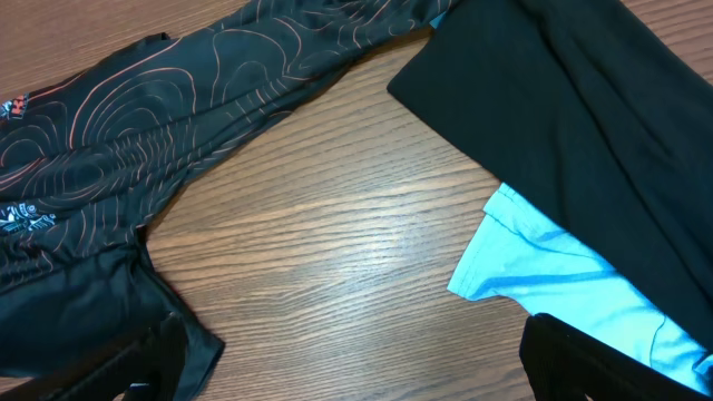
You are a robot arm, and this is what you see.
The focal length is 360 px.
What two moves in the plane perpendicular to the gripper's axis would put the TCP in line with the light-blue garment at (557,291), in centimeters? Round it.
right by 16cm / down by 11cm

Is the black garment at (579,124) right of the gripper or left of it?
right

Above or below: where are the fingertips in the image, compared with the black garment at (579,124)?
below

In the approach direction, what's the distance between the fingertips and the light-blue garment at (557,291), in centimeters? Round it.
15cm

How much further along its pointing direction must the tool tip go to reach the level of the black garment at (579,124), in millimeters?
217mm

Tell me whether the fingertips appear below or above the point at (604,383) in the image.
above

